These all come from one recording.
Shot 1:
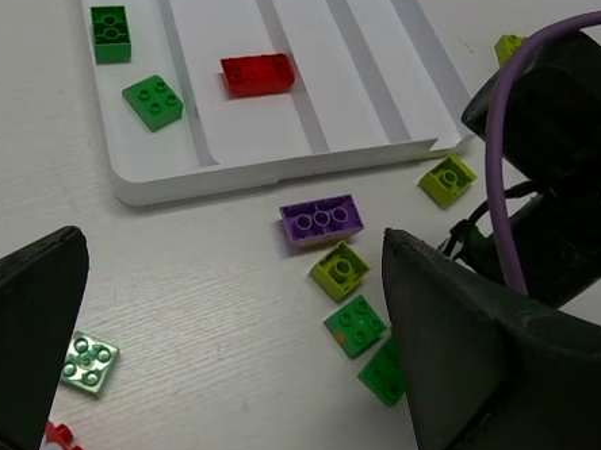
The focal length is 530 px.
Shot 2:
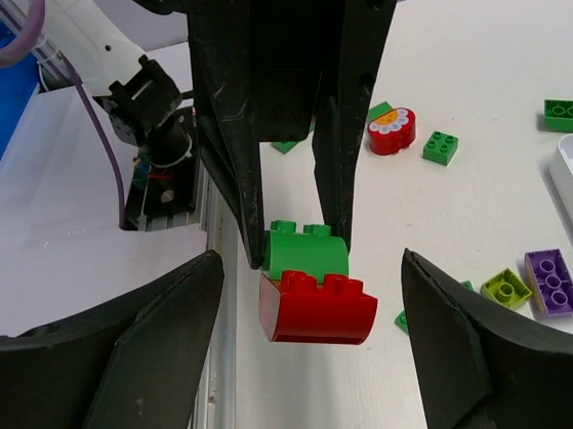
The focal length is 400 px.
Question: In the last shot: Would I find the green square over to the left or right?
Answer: right

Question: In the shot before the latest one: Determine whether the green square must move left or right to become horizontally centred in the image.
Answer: right

